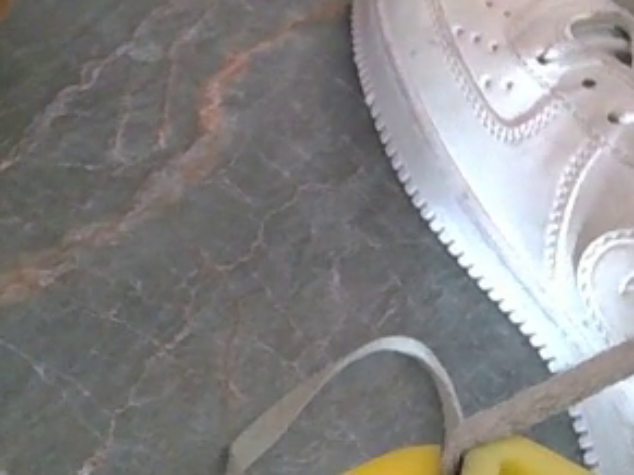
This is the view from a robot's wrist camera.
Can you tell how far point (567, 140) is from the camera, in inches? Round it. 9 inches
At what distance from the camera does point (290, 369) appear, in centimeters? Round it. 24 centimeters
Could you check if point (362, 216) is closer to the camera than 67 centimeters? Yes
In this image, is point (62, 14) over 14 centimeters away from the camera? Yes
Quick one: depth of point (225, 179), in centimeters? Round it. 26 centimeters
